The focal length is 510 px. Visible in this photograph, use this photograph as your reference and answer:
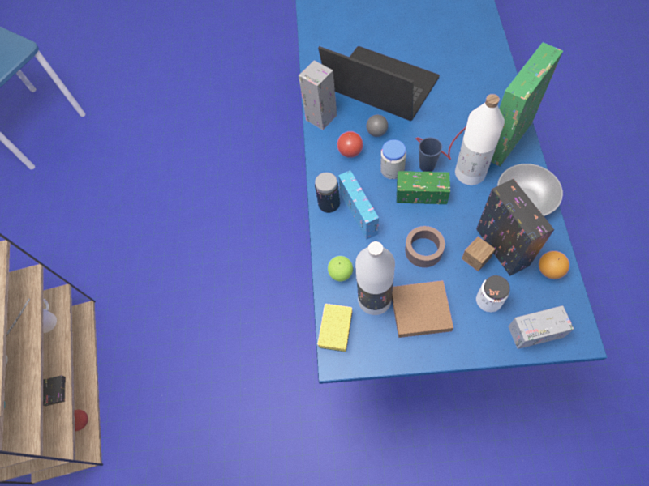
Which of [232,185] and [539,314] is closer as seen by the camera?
[539,314]

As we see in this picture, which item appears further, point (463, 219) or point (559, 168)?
point (559, 168)

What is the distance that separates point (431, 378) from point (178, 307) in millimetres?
1086

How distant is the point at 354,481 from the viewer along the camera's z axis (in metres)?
1.839

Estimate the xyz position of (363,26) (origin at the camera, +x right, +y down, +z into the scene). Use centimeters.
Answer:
(13.6, -76.5, 181.3)

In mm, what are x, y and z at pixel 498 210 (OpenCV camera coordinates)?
(425, -80, 1254)

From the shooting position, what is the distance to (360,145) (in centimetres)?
152.2

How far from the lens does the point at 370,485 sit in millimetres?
1829

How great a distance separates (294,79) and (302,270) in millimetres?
1101

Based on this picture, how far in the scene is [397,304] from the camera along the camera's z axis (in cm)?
131.4

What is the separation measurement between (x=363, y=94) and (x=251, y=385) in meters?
1.179

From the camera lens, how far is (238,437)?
193.7 cm

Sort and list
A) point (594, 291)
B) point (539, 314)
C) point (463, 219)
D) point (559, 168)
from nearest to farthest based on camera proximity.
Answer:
1. point (539, 314)
2. point (463, 219)
3. point (594, 291)
4. point (559, 168)

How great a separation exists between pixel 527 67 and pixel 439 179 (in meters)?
0.355

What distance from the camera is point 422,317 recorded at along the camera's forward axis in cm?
129.3

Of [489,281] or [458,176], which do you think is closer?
[489,281]

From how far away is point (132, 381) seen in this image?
2066mm

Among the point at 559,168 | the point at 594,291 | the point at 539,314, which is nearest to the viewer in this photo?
the point at 539,314

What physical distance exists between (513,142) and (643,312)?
1.077 metres

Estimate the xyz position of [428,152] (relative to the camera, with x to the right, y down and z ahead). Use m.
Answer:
(0.306, -0.266, 1.508)

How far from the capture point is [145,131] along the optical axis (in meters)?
2.641

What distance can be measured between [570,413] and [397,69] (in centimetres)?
138.1

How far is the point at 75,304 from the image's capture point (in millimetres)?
2239
